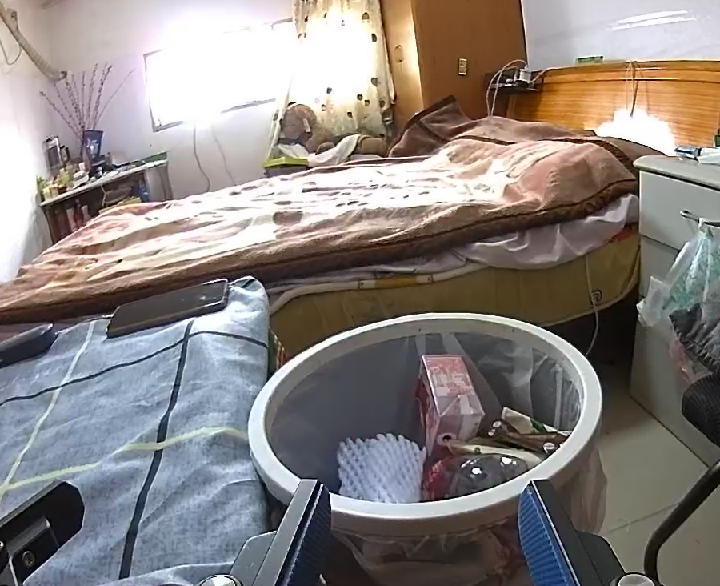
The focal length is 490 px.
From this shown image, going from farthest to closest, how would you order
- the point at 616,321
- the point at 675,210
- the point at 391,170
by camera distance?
the point at 391,170, the point at 616,321, the point at 675,210

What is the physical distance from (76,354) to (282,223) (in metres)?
0.747

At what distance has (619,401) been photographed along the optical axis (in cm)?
102.5

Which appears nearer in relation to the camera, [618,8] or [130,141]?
[618,8]

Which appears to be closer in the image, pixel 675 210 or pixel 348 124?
pixel 675 210

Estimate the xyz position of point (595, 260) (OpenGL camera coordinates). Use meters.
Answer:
(0.481, 0.080, -0.941)

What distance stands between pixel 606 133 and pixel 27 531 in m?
1.785

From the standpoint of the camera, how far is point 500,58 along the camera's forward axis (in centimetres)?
217.5

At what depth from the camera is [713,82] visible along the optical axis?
37.77 inches

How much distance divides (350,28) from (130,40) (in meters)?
1.366

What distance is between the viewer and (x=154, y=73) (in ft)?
8.819

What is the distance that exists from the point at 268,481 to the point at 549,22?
2.292 m

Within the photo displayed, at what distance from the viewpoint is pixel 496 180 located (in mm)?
1309

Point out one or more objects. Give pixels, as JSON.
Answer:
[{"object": "bin", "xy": [303, 466]}]

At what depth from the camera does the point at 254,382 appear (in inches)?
16.23

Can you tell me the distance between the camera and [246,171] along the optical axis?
9.742 ft

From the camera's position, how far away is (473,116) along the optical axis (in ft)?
7.371

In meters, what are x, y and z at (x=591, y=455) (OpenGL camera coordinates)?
(0.137, -0.094, -0.257)
